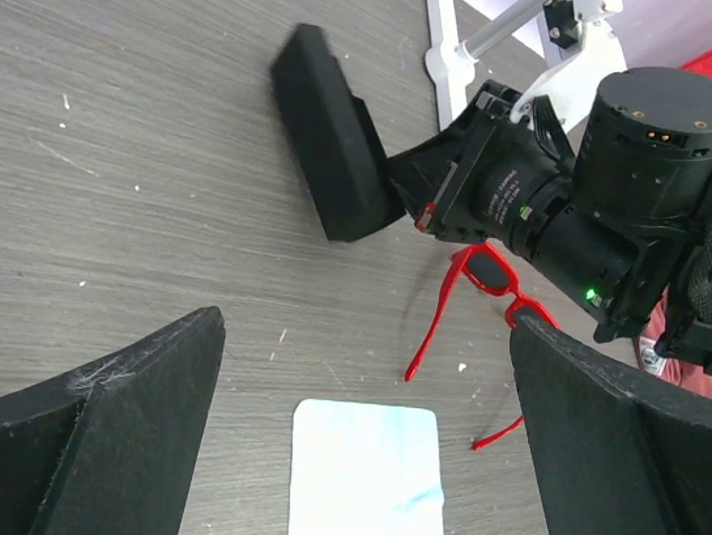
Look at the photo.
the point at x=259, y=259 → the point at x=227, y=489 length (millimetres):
153
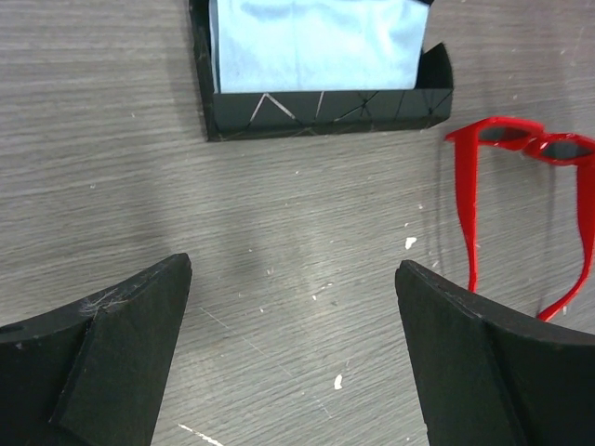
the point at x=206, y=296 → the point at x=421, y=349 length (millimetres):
122
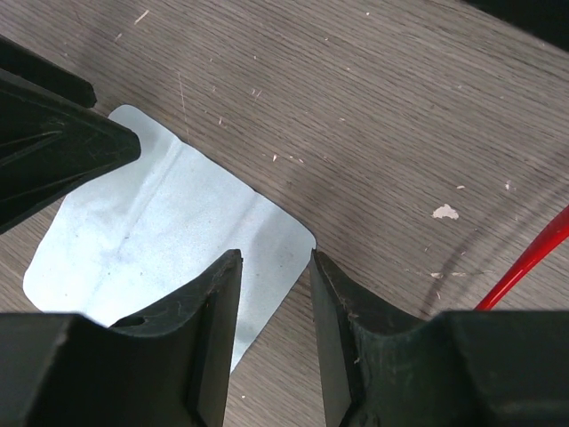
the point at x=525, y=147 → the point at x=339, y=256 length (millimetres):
92
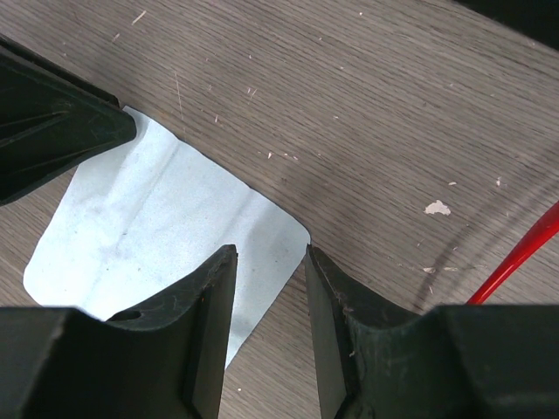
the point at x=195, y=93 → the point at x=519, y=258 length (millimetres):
162
